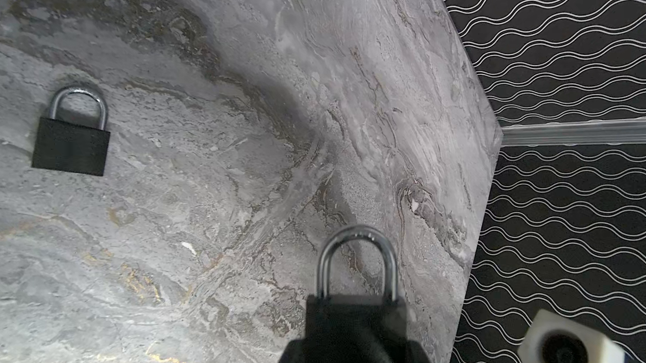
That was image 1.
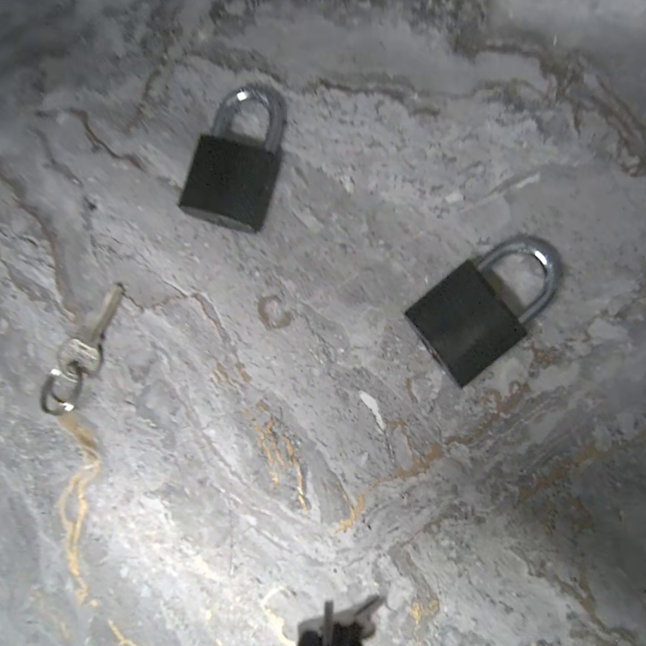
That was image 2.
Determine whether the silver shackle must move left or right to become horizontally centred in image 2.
left
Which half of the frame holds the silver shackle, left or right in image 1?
left
